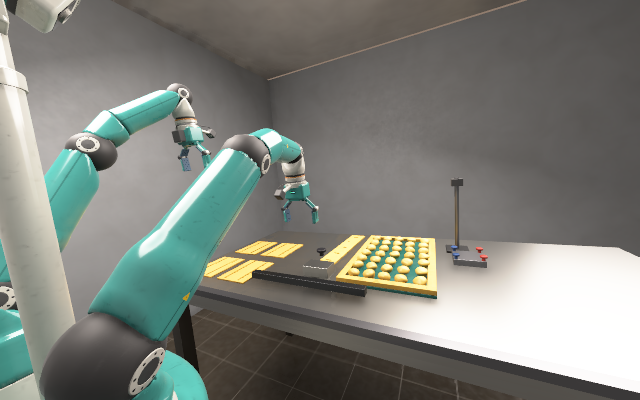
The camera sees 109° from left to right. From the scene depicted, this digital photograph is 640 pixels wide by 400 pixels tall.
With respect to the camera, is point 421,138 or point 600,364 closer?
point 600,364

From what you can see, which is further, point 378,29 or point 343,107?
point 343,107

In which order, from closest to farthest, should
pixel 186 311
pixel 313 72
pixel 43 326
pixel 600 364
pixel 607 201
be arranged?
pixel 43 326 → pixel 600 364 → pixel 186 311 → pixel 607 201 → pixel 313 72

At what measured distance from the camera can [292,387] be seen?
1416mm

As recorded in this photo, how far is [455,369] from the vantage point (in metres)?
0.527

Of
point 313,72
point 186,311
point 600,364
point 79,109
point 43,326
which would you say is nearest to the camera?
point 43,326

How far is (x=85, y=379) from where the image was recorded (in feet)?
0.735

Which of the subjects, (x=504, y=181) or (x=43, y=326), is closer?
(x=43, y=326)

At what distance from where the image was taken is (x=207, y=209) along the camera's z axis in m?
0.338

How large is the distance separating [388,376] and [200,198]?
167.3 centimetres

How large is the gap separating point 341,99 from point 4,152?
118.00 inches

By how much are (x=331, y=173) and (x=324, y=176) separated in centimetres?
11.4

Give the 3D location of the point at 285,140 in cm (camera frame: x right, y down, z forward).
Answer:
(-8.5, -14.7, 56.8)

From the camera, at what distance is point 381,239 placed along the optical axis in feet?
4.576

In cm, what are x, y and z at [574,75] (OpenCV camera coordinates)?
(224.2, -109.7, 202.5)

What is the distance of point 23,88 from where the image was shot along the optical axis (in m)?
0.329

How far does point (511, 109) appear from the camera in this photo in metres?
2.242

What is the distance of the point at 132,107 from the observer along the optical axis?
616 millimetres

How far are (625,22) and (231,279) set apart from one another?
3479 millimetres

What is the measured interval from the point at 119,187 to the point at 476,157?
3.263 m

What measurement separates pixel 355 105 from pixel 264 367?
2804mm

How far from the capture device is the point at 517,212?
2.334 meters

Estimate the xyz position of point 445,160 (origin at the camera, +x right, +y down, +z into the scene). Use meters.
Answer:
(1.389, -0.437, 2.545)
